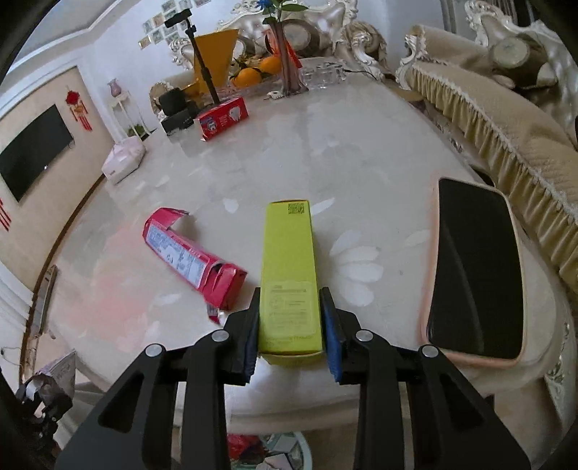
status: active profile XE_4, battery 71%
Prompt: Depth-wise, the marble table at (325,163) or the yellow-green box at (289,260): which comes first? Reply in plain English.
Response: Out of the marble table at (325,163) and the yellow-green box at (289,260), closest to the camera is the yellow-green box.

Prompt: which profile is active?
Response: The active profile is XE_4.

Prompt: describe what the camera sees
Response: A black gripper is at a yellow-green box on a glossy pale table, with a pink-red carton and a phone nearby and ornate sofas behind.

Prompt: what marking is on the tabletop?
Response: pale flower-petal shapes

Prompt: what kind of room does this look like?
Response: a living room

